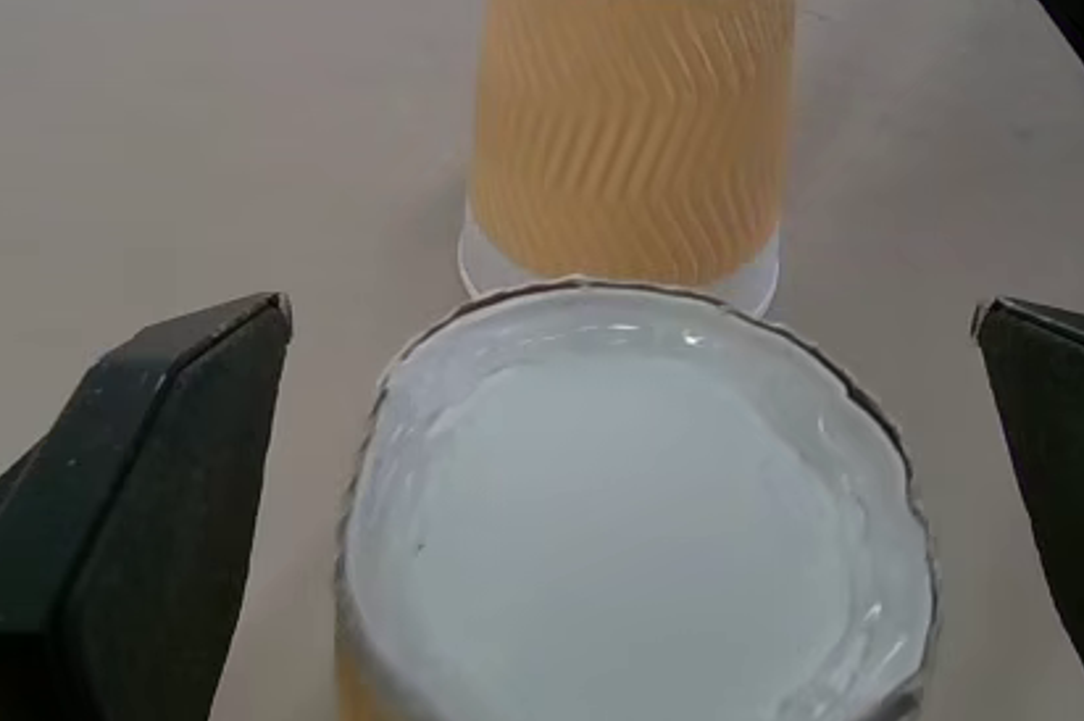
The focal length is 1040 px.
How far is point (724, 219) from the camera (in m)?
0.17
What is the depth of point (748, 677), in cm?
7.3
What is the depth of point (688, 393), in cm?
9.1
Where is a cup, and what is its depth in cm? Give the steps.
Position in the image: (635, 580)
Edges: (338, 585), (932, 585)
Size in pixels = 932 − 338 = 594 px
Actual size ≈ 4.4 cm
Depth = focal length × actual size ÷ size in pixels = 1040 × 4.4 ÷ 594 = 7.7 cm
